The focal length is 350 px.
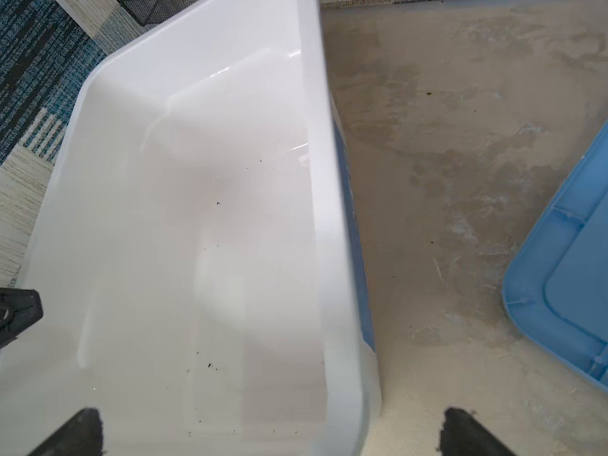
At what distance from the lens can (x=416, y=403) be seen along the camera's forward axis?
265 millimetres

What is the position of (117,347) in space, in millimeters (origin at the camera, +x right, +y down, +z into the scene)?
(-153, 92, 271)

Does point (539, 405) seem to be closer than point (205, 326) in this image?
Yes

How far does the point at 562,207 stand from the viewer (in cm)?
27.5

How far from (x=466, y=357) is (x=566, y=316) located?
6.8 cm

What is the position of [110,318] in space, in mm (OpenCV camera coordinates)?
(-160, 70, 275)

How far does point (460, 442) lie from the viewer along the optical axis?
89mm

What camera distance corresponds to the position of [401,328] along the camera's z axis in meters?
0.29

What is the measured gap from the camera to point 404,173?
34.4 centimetres

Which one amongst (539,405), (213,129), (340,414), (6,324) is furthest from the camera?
(213,129)

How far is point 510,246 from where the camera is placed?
285 mm

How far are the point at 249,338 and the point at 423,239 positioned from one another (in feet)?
0.58

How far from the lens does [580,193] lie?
10.88 inches

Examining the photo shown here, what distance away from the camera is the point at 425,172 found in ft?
1.11

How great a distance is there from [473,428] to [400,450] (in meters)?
0.20

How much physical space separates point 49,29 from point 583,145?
2.335ft

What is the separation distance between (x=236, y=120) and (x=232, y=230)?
11.0cm

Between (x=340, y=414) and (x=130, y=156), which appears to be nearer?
(x=340, y=414)

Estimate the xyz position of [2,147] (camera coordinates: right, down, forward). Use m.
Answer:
(-0.483, -0.120, 0.519)

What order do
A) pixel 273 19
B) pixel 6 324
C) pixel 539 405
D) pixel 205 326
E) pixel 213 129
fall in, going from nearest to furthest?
1. pixel 6 324
2. pixel 539 405
3. pixel 273 19
4. pixel 205 326
5. pixel 213 129

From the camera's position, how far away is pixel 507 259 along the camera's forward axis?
283mm

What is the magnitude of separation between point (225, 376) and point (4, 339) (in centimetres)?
19.1

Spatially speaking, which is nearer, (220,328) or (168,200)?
(220,328)
